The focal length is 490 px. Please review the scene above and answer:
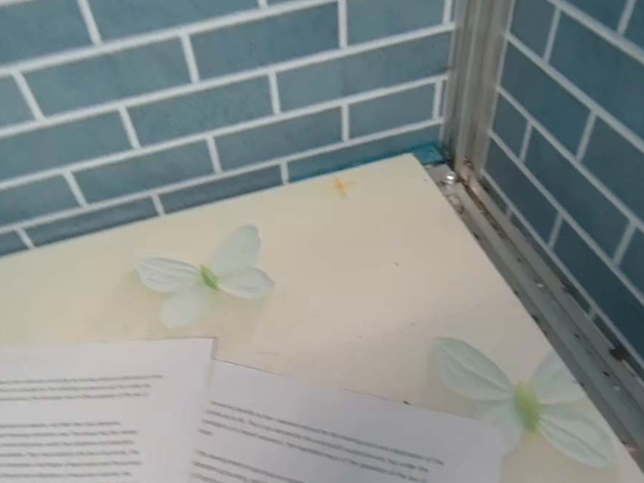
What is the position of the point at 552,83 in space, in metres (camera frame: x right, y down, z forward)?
(0.172, -0.108, 0.397)

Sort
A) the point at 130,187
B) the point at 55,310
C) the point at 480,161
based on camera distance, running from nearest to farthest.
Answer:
the point at 55,310 → the point at 130,187 → the point at 480,161

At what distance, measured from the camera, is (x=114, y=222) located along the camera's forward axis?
0.475 metres

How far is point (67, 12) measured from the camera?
14.19 inches

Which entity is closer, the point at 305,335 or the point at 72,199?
the point at 305,335

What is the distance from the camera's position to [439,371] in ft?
1.039

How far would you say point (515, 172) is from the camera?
1.528 feet

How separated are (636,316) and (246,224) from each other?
30.5cm

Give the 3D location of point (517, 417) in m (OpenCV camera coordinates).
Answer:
(0.117, 0.100, 0.292)

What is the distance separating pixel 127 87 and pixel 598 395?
0.407 metres

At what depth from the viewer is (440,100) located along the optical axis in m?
0.500

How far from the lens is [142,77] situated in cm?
40.3

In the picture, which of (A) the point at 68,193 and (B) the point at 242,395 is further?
(A) the point at 68,193

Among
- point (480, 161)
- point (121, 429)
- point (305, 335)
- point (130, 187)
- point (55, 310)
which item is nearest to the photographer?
point (121, 429)

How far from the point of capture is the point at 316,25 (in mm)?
421

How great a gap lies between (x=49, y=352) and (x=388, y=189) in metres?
0.306

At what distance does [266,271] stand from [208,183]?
0.131m

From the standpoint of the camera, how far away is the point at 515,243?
44.7 cm

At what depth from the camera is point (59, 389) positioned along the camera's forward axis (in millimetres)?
325

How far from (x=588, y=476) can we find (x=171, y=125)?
389mm

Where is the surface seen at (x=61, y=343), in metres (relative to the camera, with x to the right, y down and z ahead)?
(-0.198, 0.073, 0.356)

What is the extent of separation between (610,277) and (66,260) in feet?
1.439

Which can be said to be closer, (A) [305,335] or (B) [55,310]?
(A) [305,335]
